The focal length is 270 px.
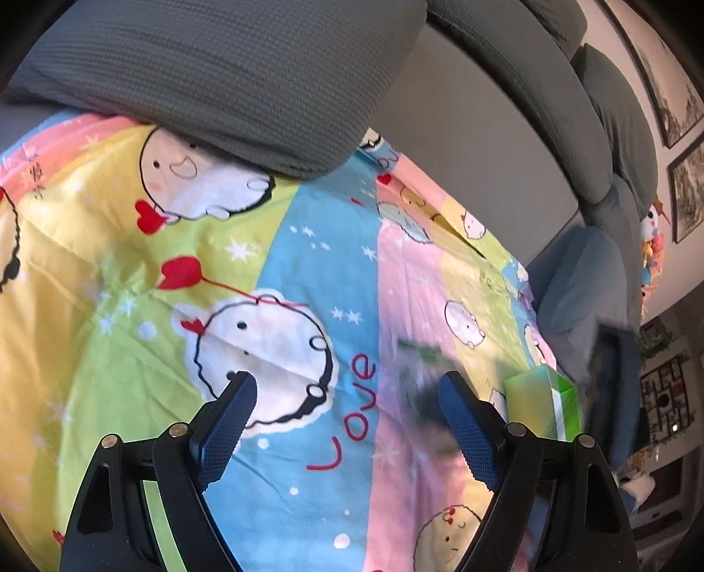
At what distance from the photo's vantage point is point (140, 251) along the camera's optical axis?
0.525 ft

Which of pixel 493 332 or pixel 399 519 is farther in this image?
pixel 493 332

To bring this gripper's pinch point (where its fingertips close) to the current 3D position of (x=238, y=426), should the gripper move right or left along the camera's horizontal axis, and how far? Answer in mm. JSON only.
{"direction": "left", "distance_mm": 41}

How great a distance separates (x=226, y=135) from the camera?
214 mm

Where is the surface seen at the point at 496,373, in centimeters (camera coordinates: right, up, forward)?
(21.3, -10.5, 34.1)

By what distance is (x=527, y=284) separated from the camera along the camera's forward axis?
0.644 metres

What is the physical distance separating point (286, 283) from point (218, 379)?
3.96 inches

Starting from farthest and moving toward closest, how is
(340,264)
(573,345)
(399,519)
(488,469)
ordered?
(573,345), (340,264), (399,519), (488,469)

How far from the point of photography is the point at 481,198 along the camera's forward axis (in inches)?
19.81

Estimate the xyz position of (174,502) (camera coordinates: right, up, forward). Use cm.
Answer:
(-4.1, -4.7, 4.0)

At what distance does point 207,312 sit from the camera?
0.559 feet

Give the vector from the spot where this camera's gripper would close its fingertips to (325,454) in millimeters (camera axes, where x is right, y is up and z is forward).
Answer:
(-16, -73, 37)

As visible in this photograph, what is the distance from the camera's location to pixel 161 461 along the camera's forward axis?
0.052 meters

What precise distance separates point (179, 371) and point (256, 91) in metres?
0.238

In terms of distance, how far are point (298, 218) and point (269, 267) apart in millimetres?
78

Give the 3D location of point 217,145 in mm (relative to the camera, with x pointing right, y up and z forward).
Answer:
(-136, 160, 223)

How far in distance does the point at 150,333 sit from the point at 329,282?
0.163m

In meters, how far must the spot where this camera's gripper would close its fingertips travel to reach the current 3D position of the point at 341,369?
0.081

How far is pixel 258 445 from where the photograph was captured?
147 mm

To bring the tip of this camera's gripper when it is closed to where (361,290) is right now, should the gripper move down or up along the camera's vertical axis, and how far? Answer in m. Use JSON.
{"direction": "up", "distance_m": 0.045}

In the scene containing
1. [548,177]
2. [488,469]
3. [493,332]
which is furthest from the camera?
[548,177]

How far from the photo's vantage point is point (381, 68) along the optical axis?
0.225 m

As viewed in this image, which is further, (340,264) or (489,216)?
(489,216)

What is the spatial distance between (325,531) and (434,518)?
11.0 centimetres

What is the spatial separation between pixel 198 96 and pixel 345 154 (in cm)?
19.0

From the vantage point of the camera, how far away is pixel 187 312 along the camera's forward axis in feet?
0.517

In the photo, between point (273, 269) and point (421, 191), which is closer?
point (273, 269)
